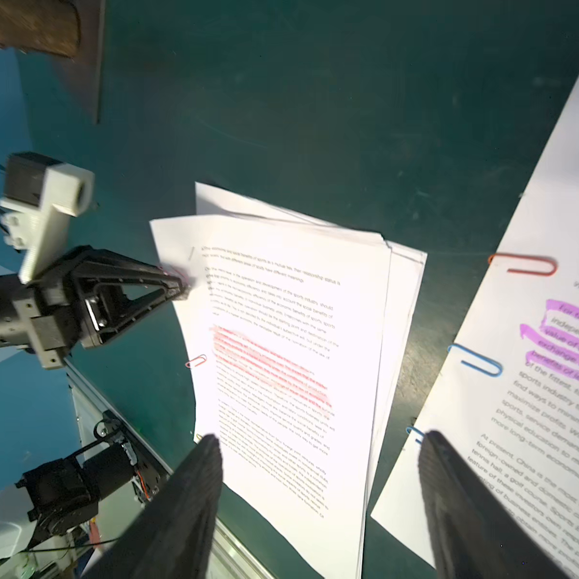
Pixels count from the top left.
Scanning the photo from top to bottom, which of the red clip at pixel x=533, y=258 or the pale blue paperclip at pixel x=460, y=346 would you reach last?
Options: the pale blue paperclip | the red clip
the pale blue paperclip
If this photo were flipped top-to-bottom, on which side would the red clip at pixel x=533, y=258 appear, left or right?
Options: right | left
right
